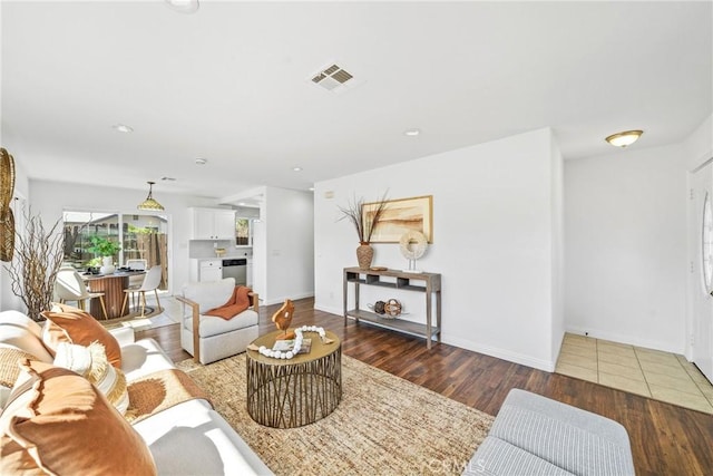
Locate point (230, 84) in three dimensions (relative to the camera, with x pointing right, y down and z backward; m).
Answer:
(-0.90, -1.09, -2.02)

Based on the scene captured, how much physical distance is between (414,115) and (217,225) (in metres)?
6.16

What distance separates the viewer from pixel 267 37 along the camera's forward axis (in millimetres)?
1559

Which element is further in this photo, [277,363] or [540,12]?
[277,363]

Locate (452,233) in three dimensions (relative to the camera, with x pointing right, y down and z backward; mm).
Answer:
(1225, -57, -3600)

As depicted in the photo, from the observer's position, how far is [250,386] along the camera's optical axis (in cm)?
217

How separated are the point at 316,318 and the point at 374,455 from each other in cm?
314

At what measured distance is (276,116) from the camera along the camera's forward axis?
255 centimetres

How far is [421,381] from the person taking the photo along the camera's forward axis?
267 centimetres

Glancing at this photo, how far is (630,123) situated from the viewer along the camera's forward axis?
8.79 ft

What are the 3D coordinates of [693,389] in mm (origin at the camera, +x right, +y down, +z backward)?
(2979, 1339, -2502)

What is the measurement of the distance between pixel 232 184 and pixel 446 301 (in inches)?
180

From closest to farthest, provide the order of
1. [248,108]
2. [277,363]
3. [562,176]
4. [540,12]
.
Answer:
[540,12], [277,363], [248,108], [562,176]

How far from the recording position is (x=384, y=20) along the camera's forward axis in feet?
4.75

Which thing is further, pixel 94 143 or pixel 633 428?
pixel 94 143

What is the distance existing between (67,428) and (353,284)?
4183 mm

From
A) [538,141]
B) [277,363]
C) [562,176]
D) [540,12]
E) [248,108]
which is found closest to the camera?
[540,12]

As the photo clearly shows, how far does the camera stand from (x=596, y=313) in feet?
12.4

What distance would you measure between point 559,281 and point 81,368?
4.22 metres

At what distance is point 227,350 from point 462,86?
3381mm

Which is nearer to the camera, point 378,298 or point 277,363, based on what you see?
point 277,363

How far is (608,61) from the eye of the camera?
1.77m

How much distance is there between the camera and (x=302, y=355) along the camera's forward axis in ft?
6.79
